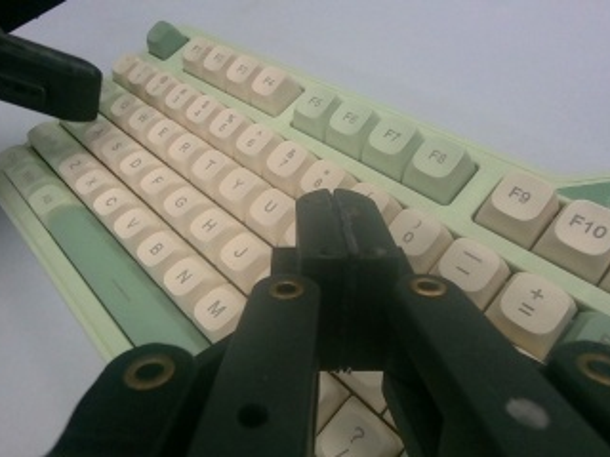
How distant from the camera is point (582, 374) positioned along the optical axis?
5.6 centimetres

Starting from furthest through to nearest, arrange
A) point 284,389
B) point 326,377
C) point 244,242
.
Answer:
point 244,242
point 326,377
point 284,389

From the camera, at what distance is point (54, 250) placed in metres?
0.173

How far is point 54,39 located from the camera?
1.145ft

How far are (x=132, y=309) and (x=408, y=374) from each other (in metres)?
0.104

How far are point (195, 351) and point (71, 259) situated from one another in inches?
2.91

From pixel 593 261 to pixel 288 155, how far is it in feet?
0.335

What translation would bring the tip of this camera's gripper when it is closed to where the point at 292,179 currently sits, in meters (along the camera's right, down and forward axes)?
(-0.013, -0.024, 0.040)

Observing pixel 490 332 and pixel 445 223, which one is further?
pixel 445 223

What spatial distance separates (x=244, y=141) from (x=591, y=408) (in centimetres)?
14.3

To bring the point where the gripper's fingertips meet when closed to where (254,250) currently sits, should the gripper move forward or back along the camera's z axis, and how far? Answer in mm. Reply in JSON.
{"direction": "forward", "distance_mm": 29}

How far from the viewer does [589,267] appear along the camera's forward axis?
110 millimetres

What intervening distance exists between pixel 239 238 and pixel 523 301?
0.090 metres

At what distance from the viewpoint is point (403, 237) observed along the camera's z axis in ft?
0.417

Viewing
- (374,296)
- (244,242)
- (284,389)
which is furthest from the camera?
(244,242)

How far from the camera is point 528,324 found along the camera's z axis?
0.105 meters

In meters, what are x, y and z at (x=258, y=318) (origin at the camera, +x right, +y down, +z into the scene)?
(-0.007, 0.014, 0.065)

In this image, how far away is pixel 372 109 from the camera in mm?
163

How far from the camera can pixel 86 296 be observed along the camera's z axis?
0.155 m

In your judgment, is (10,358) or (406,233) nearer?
(406,233)

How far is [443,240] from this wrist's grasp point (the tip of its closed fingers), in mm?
35

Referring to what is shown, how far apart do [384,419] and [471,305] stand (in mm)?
54

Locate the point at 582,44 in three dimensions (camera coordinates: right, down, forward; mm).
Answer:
(140, -93, 208)

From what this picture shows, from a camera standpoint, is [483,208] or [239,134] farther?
[239,134]

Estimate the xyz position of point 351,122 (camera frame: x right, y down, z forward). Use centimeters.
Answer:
(1.7, -4.0, 15.6)

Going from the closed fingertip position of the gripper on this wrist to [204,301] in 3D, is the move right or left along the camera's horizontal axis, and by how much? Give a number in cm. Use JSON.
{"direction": "left", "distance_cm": 4.1}

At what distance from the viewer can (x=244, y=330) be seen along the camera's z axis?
63 millimetres
